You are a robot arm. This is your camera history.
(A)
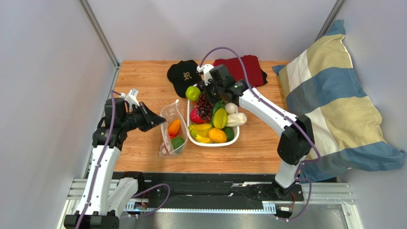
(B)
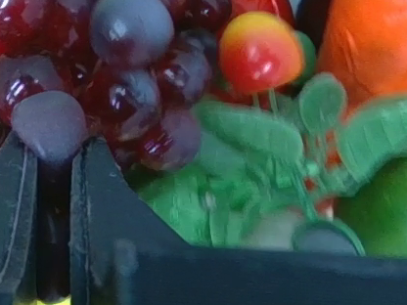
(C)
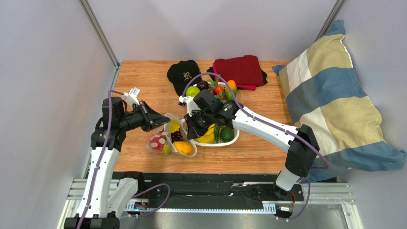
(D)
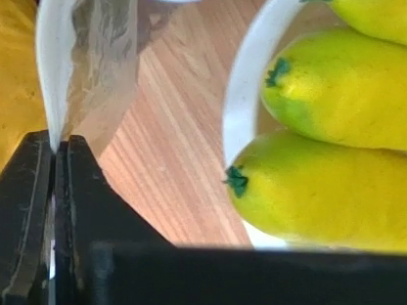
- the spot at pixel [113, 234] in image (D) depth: 8.8 centimetres
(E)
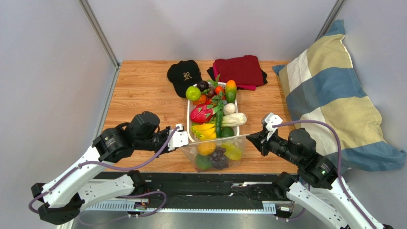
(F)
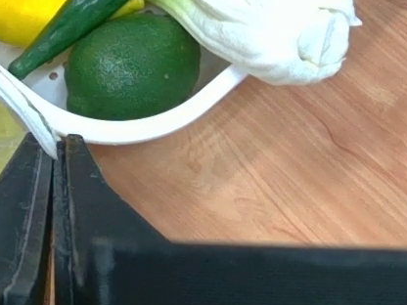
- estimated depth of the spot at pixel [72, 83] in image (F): 34.9 centimetres
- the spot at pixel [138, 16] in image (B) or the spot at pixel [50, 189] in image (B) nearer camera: the spot at pixel [50, 189] in image (B)
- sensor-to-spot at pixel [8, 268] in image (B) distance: 7.3 centimetres
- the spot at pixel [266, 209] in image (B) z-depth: 22.0 centimetres
